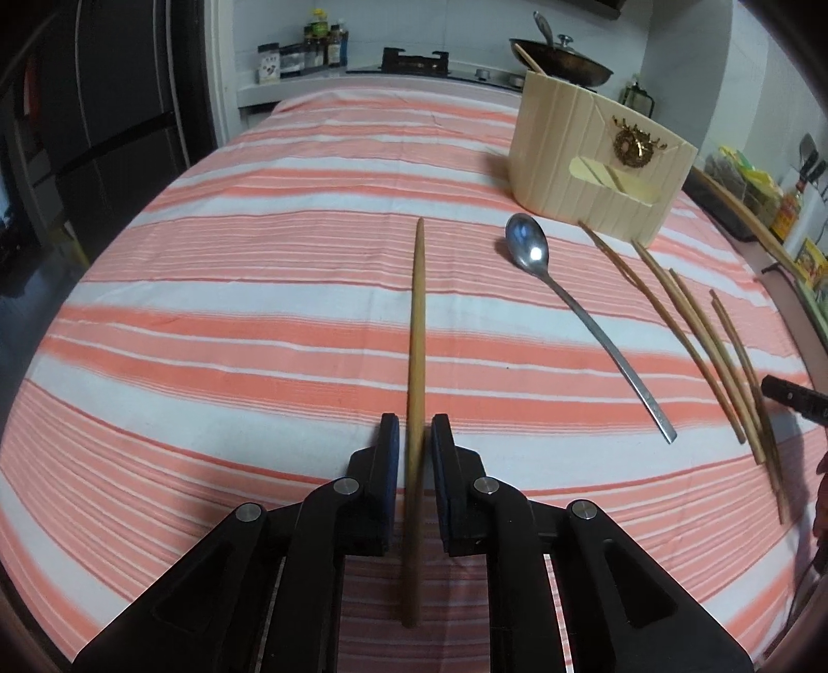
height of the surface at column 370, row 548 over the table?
It's 0.040 m up.
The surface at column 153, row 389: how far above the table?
Its height is 0.000 m.
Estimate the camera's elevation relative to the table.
It's 0.123 m up.
